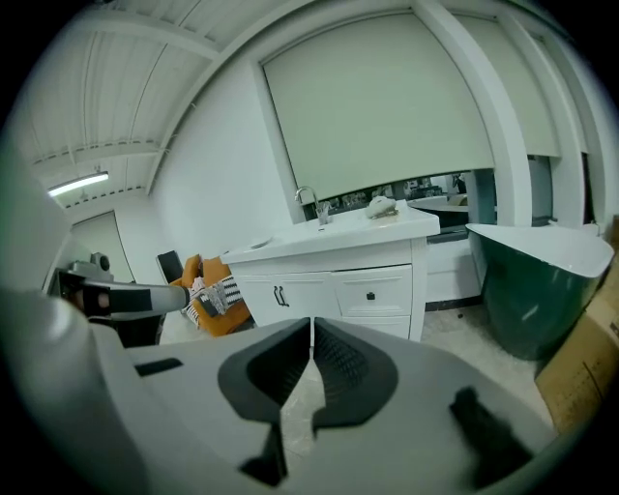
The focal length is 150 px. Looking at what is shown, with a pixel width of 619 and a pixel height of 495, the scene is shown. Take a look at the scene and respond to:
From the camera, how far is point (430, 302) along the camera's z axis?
0.85 m

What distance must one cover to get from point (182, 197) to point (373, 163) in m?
2.64

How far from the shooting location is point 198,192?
1548 millimetres

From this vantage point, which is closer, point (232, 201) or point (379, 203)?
point (379, 203)

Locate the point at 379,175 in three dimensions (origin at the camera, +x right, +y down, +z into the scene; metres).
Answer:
(0.495, -0.520, 0.935)

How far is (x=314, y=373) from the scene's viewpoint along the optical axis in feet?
2.43

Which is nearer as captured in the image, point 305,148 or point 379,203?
point 379,203

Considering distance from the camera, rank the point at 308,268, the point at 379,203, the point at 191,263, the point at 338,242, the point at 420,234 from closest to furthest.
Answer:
the point at 420,234
the point at 338,242
the point at 308,268
the point at 379,203
the point at 191,263

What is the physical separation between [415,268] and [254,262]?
70.4cm

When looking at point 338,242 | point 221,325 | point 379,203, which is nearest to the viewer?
point 338,242

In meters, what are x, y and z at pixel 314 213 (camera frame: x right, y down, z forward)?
(0.037, -0.330, 1.381)

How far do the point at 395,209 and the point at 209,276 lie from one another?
6.282ft

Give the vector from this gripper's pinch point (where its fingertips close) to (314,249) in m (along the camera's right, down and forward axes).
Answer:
(0.021, -0.044, 0.408)

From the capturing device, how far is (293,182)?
3.953 ft

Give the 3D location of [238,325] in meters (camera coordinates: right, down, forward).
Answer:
(-0.655, 0.704, 1.148)

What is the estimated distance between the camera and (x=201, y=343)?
5.4cm

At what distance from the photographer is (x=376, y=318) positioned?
1.794 ft

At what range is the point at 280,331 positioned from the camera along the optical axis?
8.7cm

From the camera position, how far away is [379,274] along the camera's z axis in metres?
0.48

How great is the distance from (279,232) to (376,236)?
805 millimetres

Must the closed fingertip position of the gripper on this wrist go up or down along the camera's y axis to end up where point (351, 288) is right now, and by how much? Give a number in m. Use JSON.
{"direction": "down", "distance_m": 0.108}

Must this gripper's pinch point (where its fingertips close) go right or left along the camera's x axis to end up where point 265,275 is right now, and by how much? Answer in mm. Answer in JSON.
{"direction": "left", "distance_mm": 227}

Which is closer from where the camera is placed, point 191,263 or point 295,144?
point 295,144

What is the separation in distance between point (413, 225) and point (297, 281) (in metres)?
0.51

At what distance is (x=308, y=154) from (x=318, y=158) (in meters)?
0.10

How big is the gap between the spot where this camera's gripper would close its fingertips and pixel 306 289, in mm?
559

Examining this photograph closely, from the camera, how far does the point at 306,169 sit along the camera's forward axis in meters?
1.14
